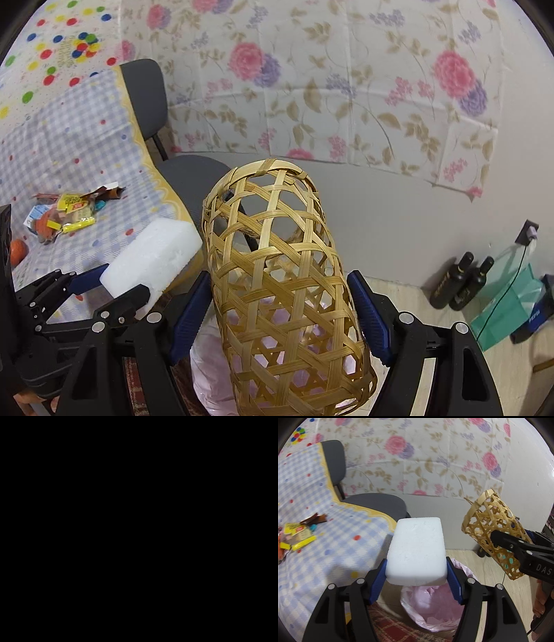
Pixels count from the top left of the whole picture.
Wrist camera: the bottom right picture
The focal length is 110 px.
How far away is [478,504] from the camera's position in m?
0.13

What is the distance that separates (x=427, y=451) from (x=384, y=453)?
21.0cm

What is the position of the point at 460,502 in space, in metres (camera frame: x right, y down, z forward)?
(0.257, -0.185, 0.551)

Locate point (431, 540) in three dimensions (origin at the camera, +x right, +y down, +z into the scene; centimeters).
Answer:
(2.0, 0.7, 12.9)

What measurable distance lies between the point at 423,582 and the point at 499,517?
0.13m

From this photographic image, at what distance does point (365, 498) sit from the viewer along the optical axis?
13.72 inches

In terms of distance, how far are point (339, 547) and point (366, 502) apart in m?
0.20

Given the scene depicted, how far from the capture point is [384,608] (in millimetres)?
458

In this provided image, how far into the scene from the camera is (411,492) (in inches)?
21.21

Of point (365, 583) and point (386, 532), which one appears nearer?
point (365, 583)

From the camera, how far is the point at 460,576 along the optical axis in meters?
0.08

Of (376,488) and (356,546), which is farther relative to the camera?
(376,488)

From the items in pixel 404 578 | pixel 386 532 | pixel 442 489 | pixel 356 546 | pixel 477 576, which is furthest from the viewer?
pixel 477 576

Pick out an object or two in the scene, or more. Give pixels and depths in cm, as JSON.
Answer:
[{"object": "basket", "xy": [492, 528], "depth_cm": 11.7}, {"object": "grey chair", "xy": [374, 504], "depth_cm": 30.1}, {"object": "patterned rug", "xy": [398, 625], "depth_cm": 19.0}, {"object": "pink bag", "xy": [433, 604], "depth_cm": 36.5}, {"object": "white foam block", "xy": [417, 548], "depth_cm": 12.0}, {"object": "checked cloth", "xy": [329, 538], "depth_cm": 18.3}]

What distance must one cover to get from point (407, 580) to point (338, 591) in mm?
69

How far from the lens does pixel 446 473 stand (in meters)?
0.46

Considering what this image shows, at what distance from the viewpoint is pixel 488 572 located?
2.074 ft

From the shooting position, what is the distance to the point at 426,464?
43.8 centimetres
